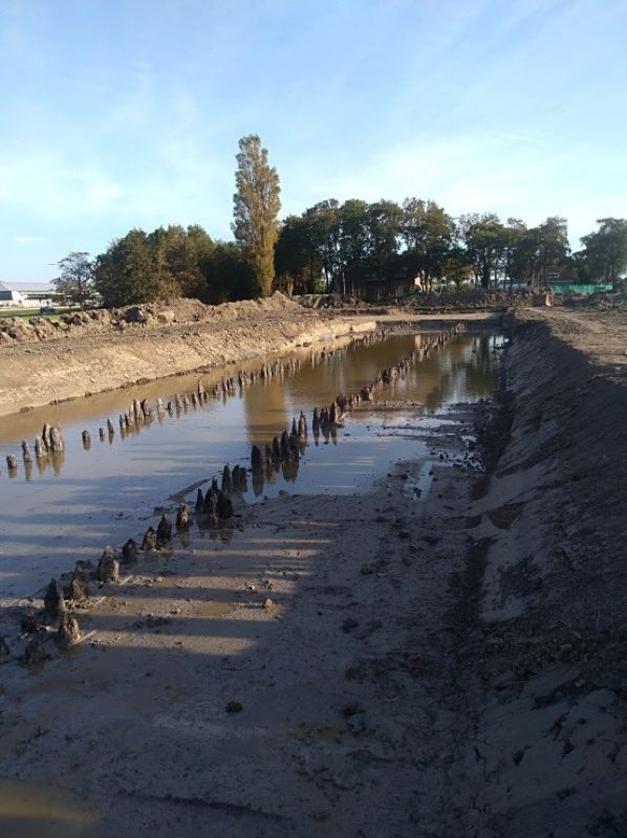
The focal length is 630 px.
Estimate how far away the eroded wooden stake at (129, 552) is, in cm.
880.5
